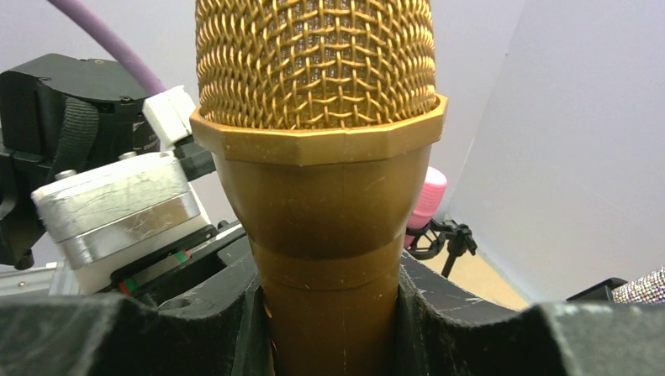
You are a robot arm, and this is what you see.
Q1. How far back from the lens is point column 601, row 125?
Options: 12.8 inches | 7.4 inches | 38.6 inches | 22.2 inches
A1. 22.2 inches

Q2. How far does point column 325, row 288 sit from point column 593, row 189?
Options: 26.2 inches | 15.4 inches
A2. 26.2 inches

Q3. I want to know how far point column 593, row 189 is from the camera.
Options: 12.5 inches | 79.4 inches | 23.1 inches | 42.8 inches
A3. 23.1 inches

Q4. Which one is farther, camera-wise: point column 530, row 251 or point column 610, row 90?
Options: point column 610, row 90 | point column 530, row 251
A4. point column 530, row 251

Q5. Find the depth of point column 4, row 44.
Options: 16.8 inches | 8.0 inches
A5. 16.8 inches

Q6. How much distance lies between point column 610, row 90 and point column 601, row 125, point to point?
Options: 10.1 inches | 4.6 inches | 2.1 inches
A6. 2.1 inches

Q7. What depth would a depth sensor at the camera report for point column 567, row 79?
Options: 74.1 inches | 42.0 inches | 13.5 inches | 23.8 inches
A7. 23.8 inches

